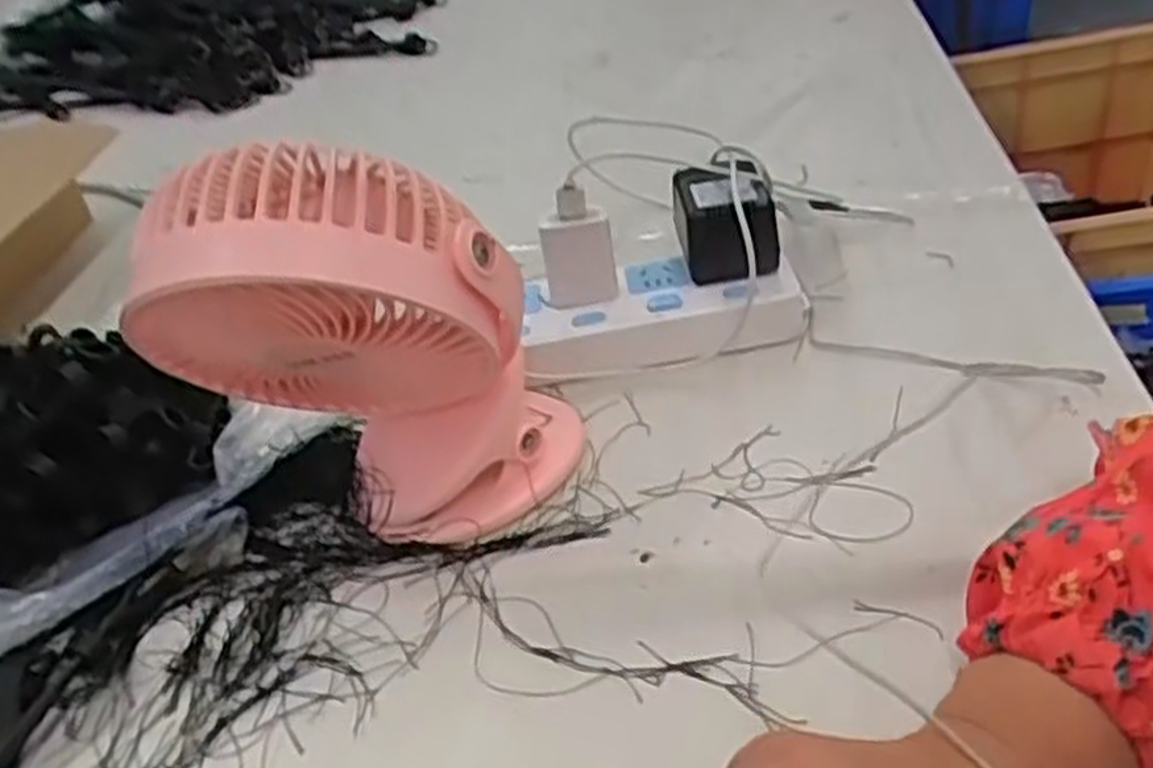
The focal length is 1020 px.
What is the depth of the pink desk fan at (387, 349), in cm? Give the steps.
Edge pixels: (170, 178), (568, 479)
Real size ≈ 21.0 cm
Apparent size = √((568 - 170)² + (479 - 178)²) = 499 px
Depth = focal length × real size / apparent size = 1020 × 21.0 / 499 = 42.9 cm
